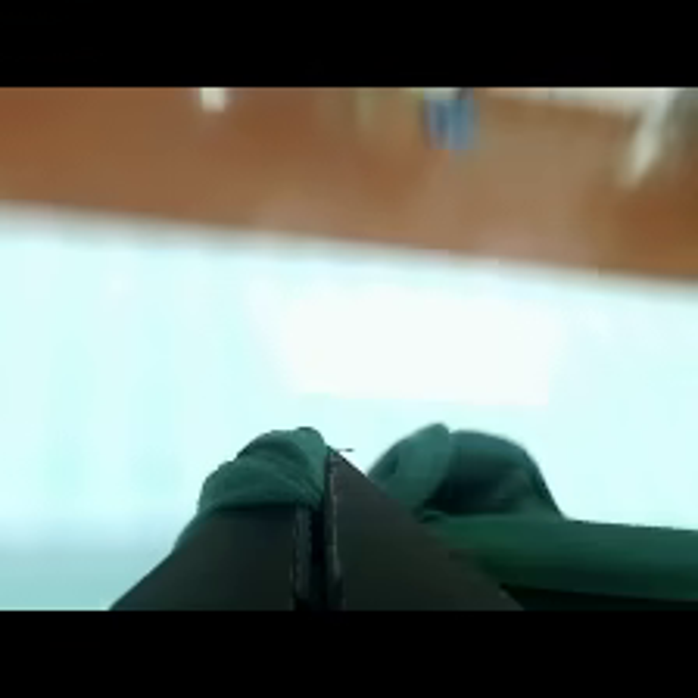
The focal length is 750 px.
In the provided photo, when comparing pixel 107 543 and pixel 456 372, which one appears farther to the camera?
pixel 456 372

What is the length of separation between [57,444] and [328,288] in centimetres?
33.0

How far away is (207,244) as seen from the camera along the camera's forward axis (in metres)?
0.78

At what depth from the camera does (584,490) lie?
2.469 feet

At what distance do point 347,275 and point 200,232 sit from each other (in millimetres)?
164

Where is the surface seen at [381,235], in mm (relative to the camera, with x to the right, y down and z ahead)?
(65, -146, 871)

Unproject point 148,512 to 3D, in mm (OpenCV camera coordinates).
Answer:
(-140, 120, 591)

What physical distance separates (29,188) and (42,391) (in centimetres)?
23.7

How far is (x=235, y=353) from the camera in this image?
0.71 m

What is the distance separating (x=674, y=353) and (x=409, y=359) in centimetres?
37.3

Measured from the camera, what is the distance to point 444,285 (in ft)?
2.82

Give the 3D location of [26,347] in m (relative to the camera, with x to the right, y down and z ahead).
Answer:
(-0.256, -0.012, 0.642)

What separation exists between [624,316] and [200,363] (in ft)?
1.79

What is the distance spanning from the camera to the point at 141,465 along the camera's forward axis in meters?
0.61

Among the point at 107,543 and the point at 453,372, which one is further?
the point at 453,372

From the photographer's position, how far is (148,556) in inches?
22.50

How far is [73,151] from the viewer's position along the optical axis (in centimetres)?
78.1

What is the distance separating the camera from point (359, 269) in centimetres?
83.2

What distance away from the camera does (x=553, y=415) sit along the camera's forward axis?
2.618 feet

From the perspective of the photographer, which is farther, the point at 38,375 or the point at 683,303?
the point at 683,303

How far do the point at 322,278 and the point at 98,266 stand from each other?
0.760 ft
